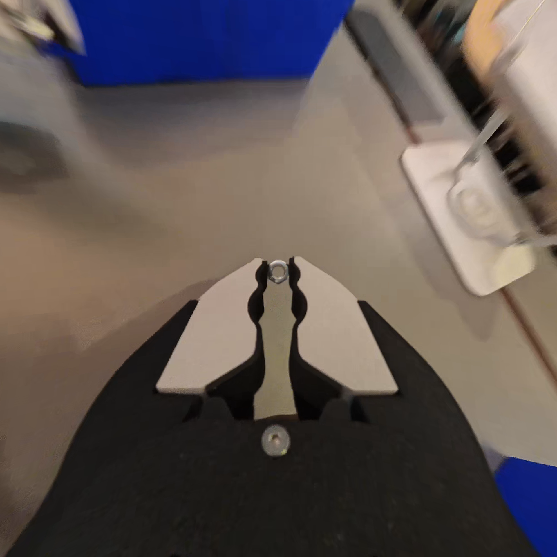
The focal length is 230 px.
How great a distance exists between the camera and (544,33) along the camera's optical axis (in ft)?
0.622

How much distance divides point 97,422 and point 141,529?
0.028 meters

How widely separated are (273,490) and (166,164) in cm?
24.6

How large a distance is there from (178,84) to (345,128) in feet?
0.669

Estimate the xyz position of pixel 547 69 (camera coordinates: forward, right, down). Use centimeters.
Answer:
(19.2, 22.1, -17.2)

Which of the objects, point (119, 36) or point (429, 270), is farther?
point (429, 270)

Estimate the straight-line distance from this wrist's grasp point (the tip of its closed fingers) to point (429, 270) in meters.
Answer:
0.233

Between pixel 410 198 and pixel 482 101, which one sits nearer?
pixel 410 198

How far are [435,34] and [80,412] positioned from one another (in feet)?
10.598

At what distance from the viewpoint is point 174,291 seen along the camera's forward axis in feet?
0.608

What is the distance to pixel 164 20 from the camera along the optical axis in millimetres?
190

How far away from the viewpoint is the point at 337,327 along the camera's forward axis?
82 mm

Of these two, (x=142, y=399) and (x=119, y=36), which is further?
(x=119, y=36)

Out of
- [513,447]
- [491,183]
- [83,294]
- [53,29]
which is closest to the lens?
[53,29]

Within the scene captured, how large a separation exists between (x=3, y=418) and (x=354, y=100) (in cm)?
47.0

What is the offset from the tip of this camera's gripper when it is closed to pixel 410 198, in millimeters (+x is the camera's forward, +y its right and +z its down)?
(169, 177, -97)

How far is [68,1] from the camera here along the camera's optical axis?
15.7cm

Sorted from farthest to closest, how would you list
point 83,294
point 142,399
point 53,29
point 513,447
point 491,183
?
point 491,183 > point 513,447 > point 83,294 > point 53,29 > point 142,399

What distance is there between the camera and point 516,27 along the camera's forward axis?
0.650ft

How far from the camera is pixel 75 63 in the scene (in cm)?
19.1

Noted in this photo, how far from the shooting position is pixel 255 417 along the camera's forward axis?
0.178m

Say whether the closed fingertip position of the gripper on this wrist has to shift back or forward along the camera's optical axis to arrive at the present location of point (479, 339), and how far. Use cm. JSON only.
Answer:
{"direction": "forward", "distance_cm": 13.4}

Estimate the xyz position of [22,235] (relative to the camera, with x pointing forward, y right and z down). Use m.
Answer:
(0.163, -0.179, -0.030)

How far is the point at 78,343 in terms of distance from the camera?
0.512 feet

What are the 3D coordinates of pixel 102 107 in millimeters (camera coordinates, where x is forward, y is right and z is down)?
(209, -158, -153)

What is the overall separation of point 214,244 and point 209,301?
0.124 meters

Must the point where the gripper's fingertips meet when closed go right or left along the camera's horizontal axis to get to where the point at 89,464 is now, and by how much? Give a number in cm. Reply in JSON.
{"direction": "left", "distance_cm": 3.9}
